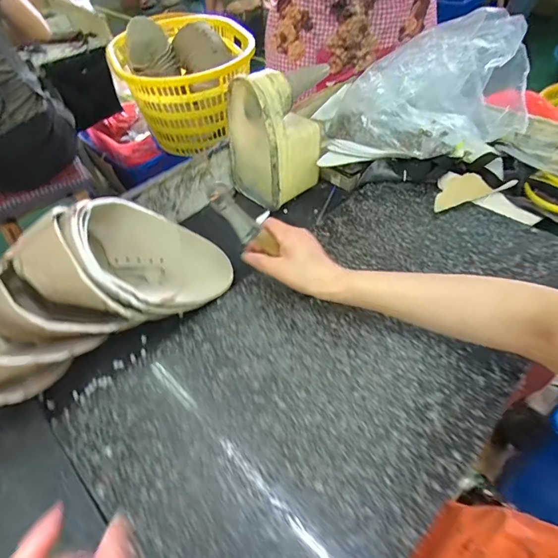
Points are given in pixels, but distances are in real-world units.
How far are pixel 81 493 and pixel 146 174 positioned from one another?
1496 millimetres

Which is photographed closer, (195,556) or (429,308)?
(195,556)

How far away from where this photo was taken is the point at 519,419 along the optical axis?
842mm

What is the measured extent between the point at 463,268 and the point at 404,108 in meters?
0.281

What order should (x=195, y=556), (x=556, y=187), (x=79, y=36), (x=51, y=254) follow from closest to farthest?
(x=195, y=556), (x=51, y=254), (x=556, y=187), (x=79, y=36)

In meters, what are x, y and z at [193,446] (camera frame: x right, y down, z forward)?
(-0.090, 0.176, 0.410)

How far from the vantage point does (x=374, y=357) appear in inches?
18.09

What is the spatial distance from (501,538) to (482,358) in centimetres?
19.1

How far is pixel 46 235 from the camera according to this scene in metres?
0.450

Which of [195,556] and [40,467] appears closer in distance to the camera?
[195,556]

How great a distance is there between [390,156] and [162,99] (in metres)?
0.820

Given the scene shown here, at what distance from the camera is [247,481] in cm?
38.3

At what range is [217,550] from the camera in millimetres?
348

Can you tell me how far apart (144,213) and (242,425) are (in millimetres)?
329

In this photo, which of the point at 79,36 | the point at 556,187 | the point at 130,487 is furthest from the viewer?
the point at 79,36

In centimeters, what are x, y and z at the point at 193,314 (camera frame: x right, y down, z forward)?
(-11.5, 4.8, 52.5)

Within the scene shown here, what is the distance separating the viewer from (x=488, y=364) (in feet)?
1.443

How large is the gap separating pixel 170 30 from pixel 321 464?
5.013 ft

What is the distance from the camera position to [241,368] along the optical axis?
467 millimetres

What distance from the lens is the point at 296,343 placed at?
48.2 centimetres

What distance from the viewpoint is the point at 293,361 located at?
465mm

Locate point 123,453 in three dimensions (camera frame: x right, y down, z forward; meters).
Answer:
(-0.164, 0.183, 0.411)

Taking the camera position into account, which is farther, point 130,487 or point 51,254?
point 51,254
